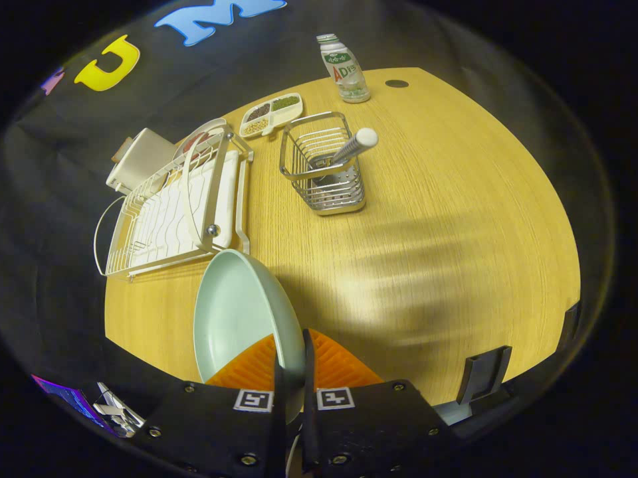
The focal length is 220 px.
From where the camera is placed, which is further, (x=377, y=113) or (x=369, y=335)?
(x=377, y=113)

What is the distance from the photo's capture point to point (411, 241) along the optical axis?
22.5 centimetres

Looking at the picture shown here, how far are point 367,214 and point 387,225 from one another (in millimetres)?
30

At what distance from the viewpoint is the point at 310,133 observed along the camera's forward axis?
1.168 ft

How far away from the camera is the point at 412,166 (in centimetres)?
26.3

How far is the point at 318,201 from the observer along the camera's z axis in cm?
25.3

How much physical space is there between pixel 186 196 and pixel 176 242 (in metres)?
0.20

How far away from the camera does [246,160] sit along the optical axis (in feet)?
1.21

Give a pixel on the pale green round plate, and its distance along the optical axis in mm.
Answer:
(237, 315), 206 mm

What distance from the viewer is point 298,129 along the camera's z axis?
0.38 meters

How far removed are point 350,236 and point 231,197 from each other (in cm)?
19.9

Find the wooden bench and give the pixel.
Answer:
(449,219)

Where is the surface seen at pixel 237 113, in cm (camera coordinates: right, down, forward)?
(-22.3, -42.7, 50.2)

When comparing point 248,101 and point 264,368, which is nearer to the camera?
point 264,368

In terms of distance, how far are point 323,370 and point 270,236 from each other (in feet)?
0.75

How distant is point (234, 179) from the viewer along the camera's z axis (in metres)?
0.34

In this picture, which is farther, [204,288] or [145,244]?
[145,244]

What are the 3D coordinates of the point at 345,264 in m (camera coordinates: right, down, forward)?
(0.030, 0.032, 0.240)

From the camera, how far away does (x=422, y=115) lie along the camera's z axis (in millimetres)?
295
